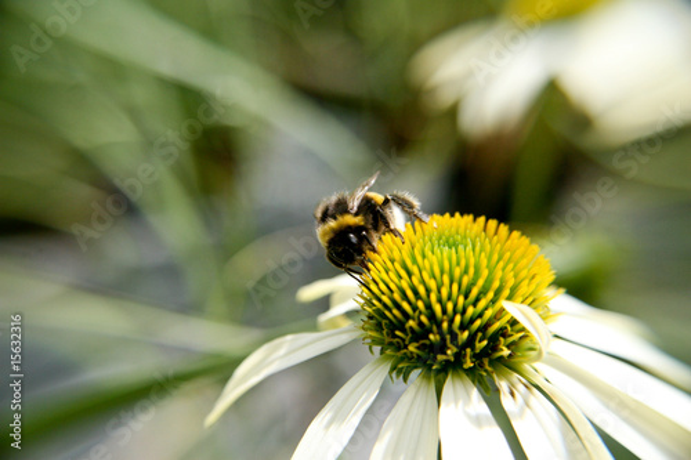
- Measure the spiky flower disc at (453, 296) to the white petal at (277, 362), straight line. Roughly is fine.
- 3 cm
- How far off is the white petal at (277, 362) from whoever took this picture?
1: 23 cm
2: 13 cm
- 2
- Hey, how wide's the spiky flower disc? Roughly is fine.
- 3 cm
